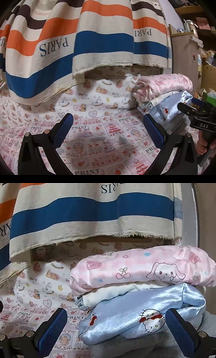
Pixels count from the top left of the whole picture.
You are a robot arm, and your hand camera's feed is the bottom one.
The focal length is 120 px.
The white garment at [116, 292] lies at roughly 0.183 metres from the camera.
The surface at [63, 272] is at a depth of 0.336 metres.
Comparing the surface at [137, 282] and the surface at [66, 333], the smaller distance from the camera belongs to the surface at [137, 282].
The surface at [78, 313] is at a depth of 0.318 metres.
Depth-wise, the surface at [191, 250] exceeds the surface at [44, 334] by 0.105 metres.
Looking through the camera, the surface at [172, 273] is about 0.151 metres away.
